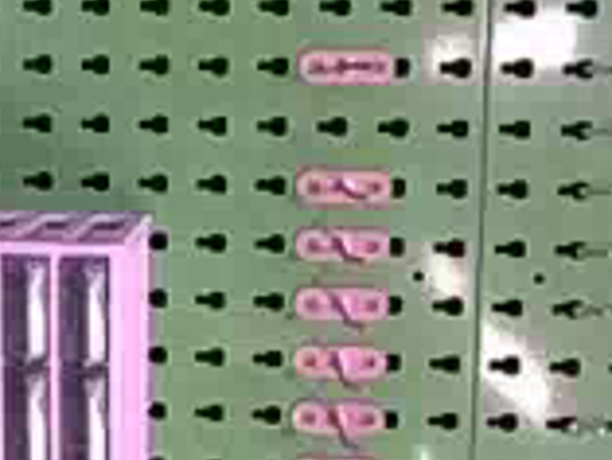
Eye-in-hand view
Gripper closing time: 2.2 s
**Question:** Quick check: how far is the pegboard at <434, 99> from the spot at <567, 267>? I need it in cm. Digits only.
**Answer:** 17.7

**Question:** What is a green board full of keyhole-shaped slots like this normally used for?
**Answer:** It is normally used for hanging tools or other items on hooks and holders.

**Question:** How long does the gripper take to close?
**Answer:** The gripper takes 2.2 s to close.

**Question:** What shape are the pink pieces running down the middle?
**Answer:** They are elongated strips with rounded ends.

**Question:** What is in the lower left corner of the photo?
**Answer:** It is a pink or purple box-like object with dark, rectangular openings.

